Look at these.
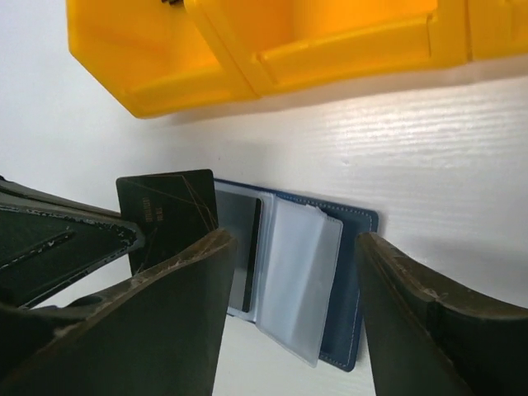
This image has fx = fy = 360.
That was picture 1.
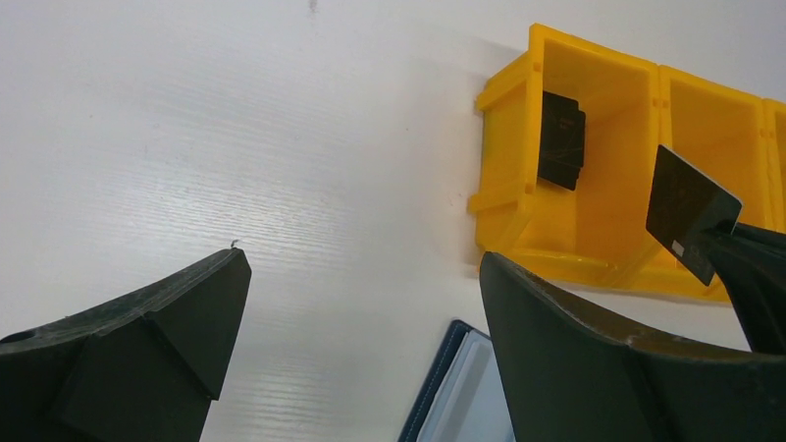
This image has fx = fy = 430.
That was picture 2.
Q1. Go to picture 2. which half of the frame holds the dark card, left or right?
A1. right

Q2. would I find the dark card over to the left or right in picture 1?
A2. left

